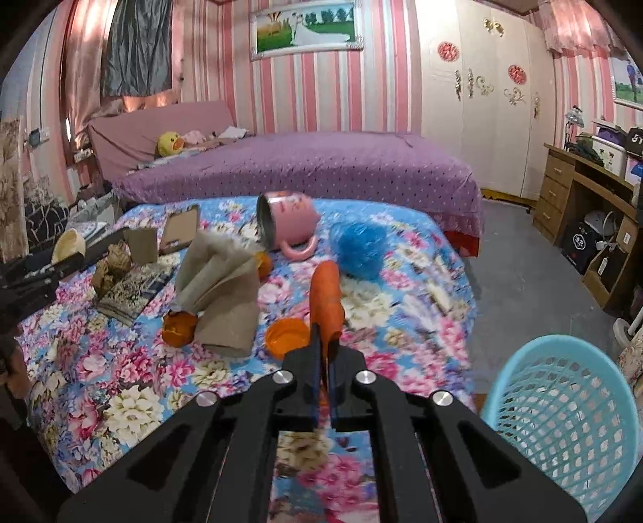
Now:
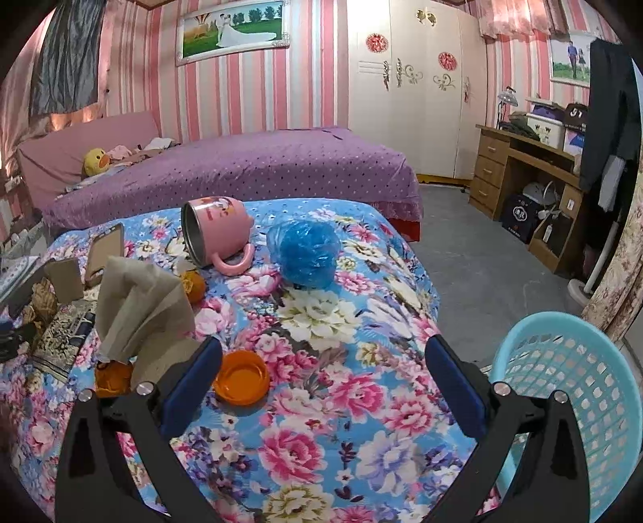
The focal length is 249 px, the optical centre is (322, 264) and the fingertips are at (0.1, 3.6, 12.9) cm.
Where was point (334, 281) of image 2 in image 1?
[380, 275]
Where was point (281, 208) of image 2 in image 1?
[346, 209]
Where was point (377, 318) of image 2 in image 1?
[409, 311]
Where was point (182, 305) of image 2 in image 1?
[251, 276]
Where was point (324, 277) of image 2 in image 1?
[371, 271]
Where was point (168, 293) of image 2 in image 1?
[242, 264]
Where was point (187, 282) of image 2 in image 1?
[257, 259]
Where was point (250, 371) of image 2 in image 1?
[297, 336]
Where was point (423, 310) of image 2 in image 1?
[452, 313]
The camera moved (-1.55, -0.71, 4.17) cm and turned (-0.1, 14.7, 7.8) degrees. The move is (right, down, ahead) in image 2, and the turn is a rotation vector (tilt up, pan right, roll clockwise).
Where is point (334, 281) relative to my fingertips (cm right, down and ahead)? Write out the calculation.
Match in image 1: (380, 275)
Lens distortion: too large to triangulate
Estimated depth ~ 22.9 cm
Right of the camera = (x - centre x) * depth / focal length = (334 - 322) * 22.9 / 249 = 1.1 cm
Down from the camera = (y - centre y) * depth / focal length = (281 - 264) * 22.9 / 249 = 1.6 cm
From the fingertips = (right, down, depth) - fingertips = (1.1, 1.6, 22.9) - (0.1, 3.6, 12.9) = (1.0, -2.0, 10.0) cm
If I closed now, would that point be between the fingertips? no
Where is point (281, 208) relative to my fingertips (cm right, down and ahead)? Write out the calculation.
Match in image 1: (346, 209)
Lens distortion: small
With the camera's turn undone = (346, 209) rotated by (0.1, -14.7, -7.8) degrees = (274, 209)
Disparity in x = 274 - 281 = -7 px, too small to triangulate
Estimated depth ~ 36.0 cm
Right of the camera ~ -6.0 cm
Down from the camera ~ -8.3 cm
From the fingertips = (right, down, depth) - fingertips = (-6.0, -8.3, 36.0) - (0.1, 3.6, 12.9) = (-6.1, -11.9, 23.1) cm
If I closed now, would that point be between the fingertips? no
